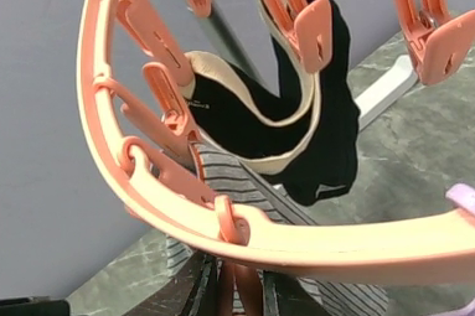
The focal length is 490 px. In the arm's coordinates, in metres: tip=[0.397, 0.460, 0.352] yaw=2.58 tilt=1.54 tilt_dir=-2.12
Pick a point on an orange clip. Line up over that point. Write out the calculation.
Orange clip: at (440, 40)
Going straight down, the gripper lands at: (241, 256)
Offset right in the picture ≈ 0.074 m
Offset up in the picture ≈ 0.059 m
Picture right, in the arm's axes = (cos(yaw), sin(yaw)) = (cos(2.58), sin(2.58)) = (-0.846, 0.533)
Picture up, in the arm's axes = (-sin(yaw), cos(yaw)) = (-0.533, -0.846)
Move = offset right × picture right + offset up × picture up = 0.074 × (-0.846, 0.533) + 0.059 × (-0.533, -0.846) = (-0.094, -0.010) m
Target = tip + move = (0.397, 0.460) + (-0.094, -0.010) = (0.303, 0.450) m
Distance to move = √((-0.094)² + (-0.010)²) = 0.095 m
Lined up before the move (within 0.02 m)? 0.095 ≥ 0.02, so no
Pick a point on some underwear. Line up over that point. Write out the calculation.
Underwear: at (294, 136)
Going straight down, the gripper lands at: (241, 256)
Offset right in the picture ≈ -0.008 m (measured parallel to the ground, though from here the point appears right of the landing spot)
Offset up in the picture ≈ 0.118 m
Picture right, in the arm's axes = (cos(yaw), sin(yaw)) = (cos(2.58), sin(2.58)) = (-0.846, 0.533)
Picture up, in the arm's axes = (-sin(yaw), cos(yaw)) = (-0.533, -0.846)
Move = offset right × picture right + offset up × picture up = -0.008 × (-0.846, 0.533) + 0.118 × (-0.533, -0.846) = (-0.056, -0.104) m
Target = tip + move = (0.397, 0.460) + (-0.056, -0.104) = (0.341, 0.356) m
Distance to move = √((-0.056)² + (-0.104)²) = 0.118 m
Lined up before the move (within 0.02 m)? 0.118 ≥ 0.02, so no
